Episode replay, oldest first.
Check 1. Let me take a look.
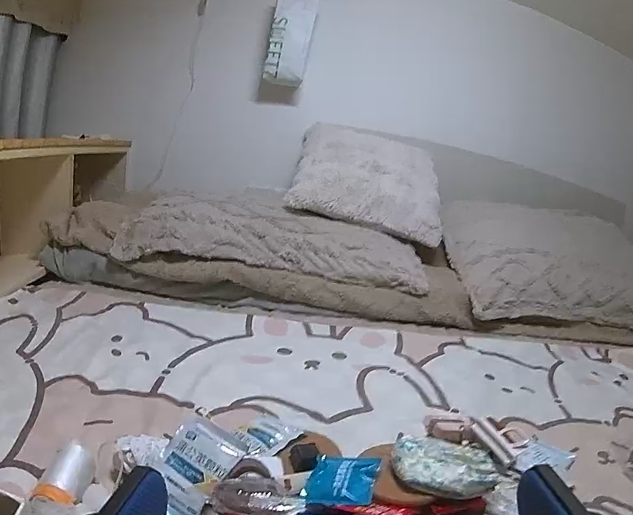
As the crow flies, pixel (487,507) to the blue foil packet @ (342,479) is 15.4 cm.
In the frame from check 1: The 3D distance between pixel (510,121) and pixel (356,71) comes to 51.1 cm.
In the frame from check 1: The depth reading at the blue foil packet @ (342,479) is 33.2 cm.
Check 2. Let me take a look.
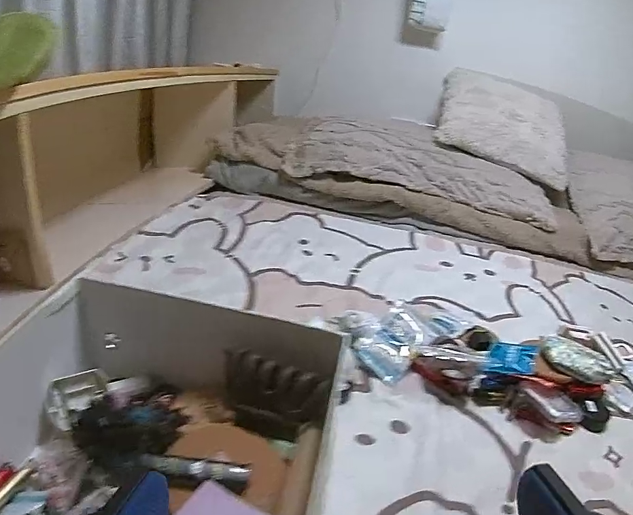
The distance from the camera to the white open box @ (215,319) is 34.0 cm.
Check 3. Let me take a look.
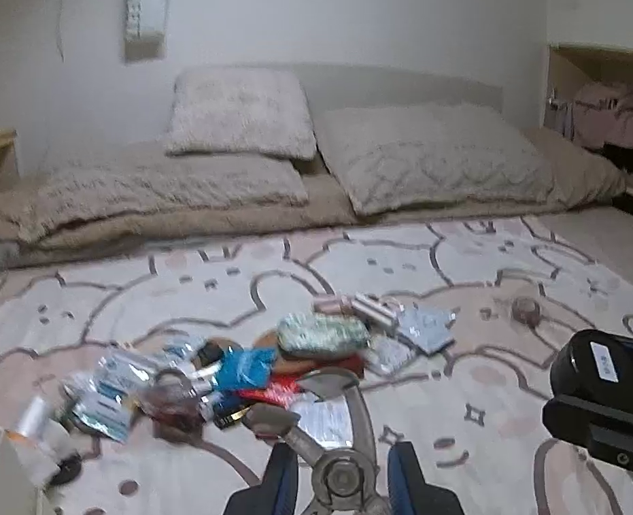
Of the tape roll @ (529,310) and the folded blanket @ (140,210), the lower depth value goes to the tape roll.
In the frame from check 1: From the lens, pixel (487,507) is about 33.2 cm away.
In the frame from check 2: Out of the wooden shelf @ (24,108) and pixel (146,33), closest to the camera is the wooden shelf @ (24,108).
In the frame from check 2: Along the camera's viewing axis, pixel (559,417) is 38.1 cm out.
